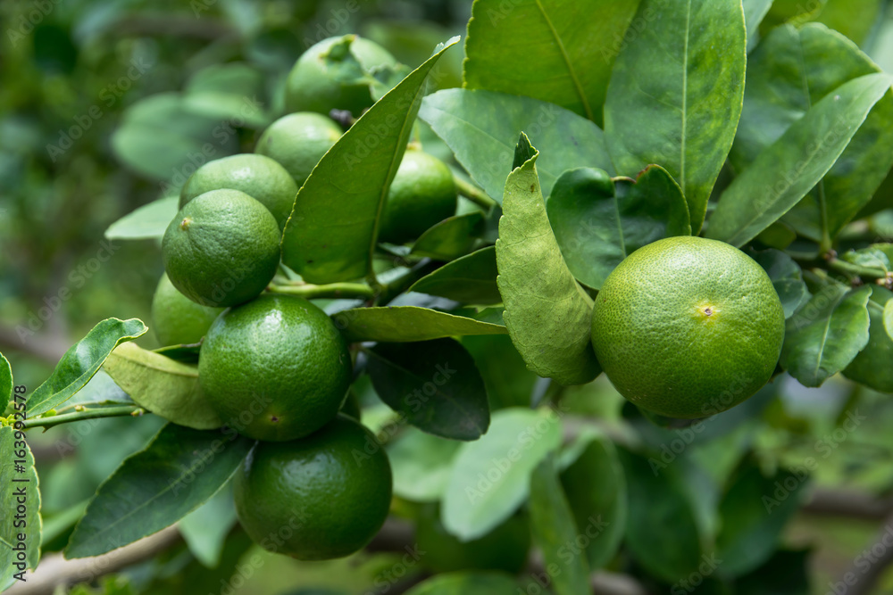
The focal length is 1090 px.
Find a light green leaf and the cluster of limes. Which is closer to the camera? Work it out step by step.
Light green leaf: pixel (541, 286), depth ≈ 27.1 cm
Cluster of limes: pixel (287, 332), depth ≈ 30.1 cm
Compare the depths: 27.1 < 30.1
Closer to the camera: light green leaf
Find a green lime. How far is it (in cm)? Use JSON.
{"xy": [688, 326], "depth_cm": 27.4}
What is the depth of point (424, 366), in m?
0.326
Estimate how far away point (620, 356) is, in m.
0.279
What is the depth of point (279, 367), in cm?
29.7
